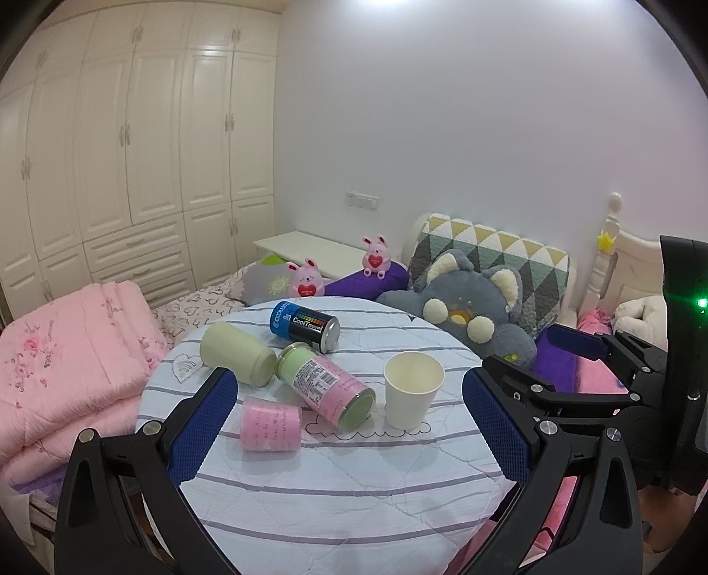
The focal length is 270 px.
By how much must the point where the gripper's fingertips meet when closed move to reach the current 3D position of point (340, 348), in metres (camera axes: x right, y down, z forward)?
(-0.013, 0.064, 0.327)

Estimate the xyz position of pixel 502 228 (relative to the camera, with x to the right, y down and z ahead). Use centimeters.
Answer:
(66.2, -26.7, 101.5)

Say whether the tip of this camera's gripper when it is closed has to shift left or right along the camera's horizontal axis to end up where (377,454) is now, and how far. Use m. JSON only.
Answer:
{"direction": "right", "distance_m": 0.034}

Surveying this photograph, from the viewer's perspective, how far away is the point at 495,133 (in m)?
0.879

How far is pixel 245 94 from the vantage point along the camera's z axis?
1523 millimetres

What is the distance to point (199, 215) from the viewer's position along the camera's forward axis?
1.669m

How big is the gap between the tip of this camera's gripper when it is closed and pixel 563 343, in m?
0.172

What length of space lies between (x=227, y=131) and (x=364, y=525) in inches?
83.60

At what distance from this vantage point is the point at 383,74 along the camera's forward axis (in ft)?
3.596

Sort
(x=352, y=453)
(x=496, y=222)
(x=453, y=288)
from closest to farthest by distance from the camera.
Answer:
(x=352, y=453)
(x=453, y=288)
(x=496, y=222)

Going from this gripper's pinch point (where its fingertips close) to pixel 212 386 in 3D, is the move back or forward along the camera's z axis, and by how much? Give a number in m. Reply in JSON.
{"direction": "back", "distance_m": 0.038}

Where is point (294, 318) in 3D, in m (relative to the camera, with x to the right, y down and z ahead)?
(-0.088, 0.046, 0.439)

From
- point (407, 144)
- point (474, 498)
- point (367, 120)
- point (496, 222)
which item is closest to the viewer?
point (474, 498)

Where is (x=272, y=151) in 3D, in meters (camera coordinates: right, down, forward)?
(-0.597, -1.102, 1.895)

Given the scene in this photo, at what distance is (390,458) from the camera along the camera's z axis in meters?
0.271

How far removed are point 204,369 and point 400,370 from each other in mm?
301

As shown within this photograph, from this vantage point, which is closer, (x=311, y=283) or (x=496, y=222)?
(x=311, y=283)

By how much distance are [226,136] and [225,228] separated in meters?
0.696

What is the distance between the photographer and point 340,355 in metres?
0.440

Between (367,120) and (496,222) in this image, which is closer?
(496,222)

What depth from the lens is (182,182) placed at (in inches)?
58.46

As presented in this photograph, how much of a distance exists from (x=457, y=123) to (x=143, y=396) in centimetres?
138.3

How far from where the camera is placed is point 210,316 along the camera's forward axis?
4.094ft

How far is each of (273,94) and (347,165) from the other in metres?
1.011

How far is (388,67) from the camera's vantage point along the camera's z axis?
3.478 feet

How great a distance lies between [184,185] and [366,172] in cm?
121.0

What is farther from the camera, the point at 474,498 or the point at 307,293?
the point at 307,293
